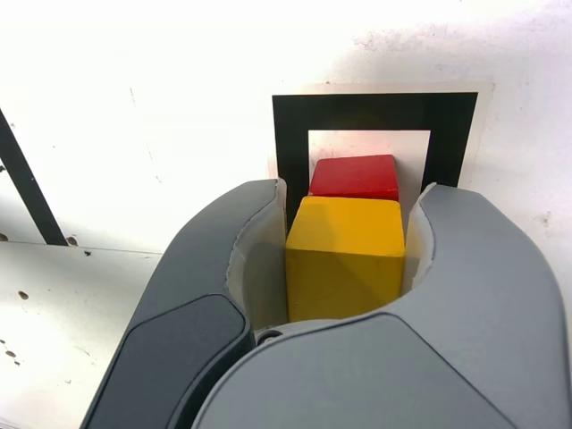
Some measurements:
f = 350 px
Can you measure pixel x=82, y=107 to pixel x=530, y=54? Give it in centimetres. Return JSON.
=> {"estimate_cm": 22.9}
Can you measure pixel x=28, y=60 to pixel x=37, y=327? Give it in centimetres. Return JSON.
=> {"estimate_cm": 26.4}
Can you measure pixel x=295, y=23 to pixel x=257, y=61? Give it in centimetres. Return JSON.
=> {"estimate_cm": 2.5}
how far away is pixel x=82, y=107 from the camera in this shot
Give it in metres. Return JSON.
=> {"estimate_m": 0.201}
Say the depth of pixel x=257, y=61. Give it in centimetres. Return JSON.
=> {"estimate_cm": 17.0}
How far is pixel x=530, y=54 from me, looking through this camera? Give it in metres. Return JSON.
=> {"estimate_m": 0.149}
